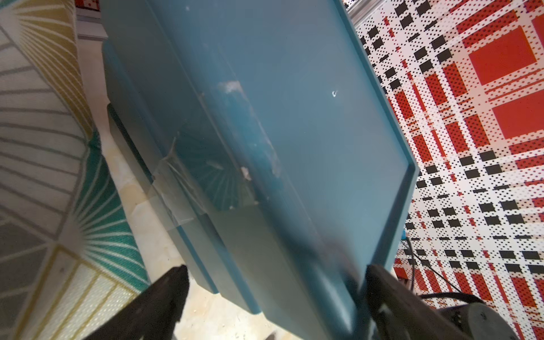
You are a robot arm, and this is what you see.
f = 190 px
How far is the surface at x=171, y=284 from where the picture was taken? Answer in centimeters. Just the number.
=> 8.5
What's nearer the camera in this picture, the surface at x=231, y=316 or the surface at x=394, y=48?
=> surface at x=231, y=316
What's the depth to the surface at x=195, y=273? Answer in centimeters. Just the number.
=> 21.7
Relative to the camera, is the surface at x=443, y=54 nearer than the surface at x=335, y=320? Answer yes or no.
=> no
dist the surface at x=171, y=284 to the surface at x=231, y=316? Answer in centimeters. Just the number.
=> 22.5
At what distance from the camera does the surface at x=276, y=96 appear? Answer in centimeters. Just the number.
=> 9.6
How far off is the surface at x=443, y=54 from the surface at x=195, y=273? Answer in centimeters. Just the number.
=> 61.8
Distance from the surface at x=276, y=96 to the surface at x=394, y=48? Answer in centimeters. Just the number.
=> 55.0
